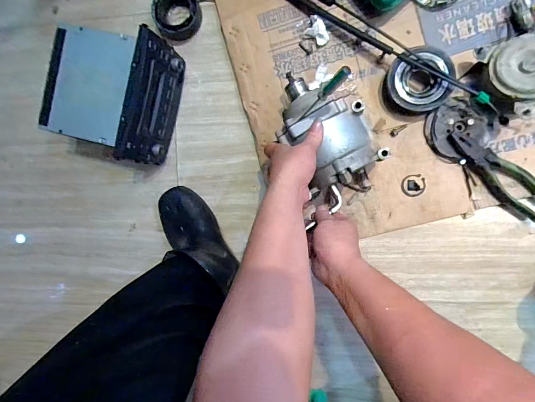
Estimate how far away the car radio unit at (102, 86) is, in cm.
58.2
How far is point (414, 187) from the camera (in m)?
0.549
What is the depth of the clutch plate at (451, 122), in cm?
54.0
